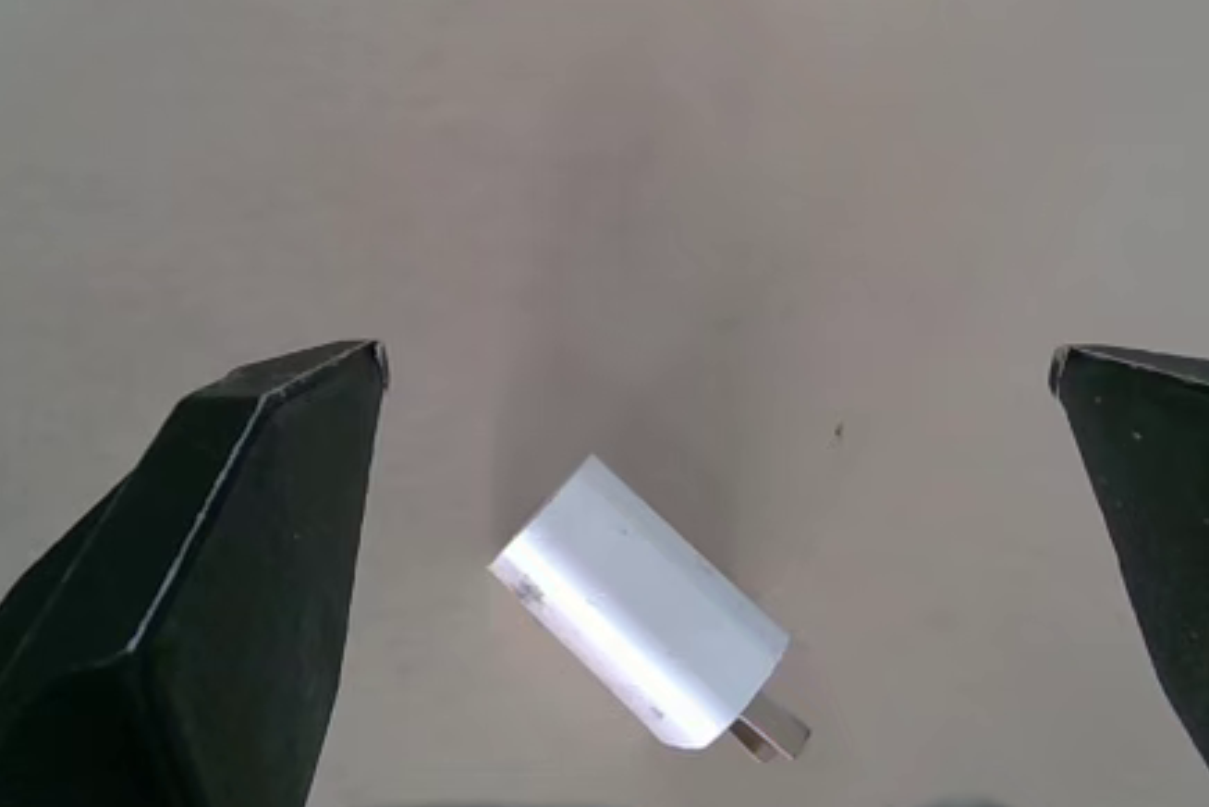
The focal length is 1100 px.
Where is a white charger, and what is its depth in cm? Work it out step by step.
Location: (664, 630)
Opposite edges: (614, 690), (720, 576)
Apparent span = √((720 - 614)² + (690 - 576)²) = 156 px
Physical span ≈ 2.7 cm
Depth = focal length × physical span / apparent span = 1100 × 2.7 / 156 = 19.0 cm
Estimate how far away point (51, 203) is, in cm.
20.6
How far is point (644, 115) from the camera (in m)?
0.253
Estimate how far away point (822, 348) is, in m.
0.245
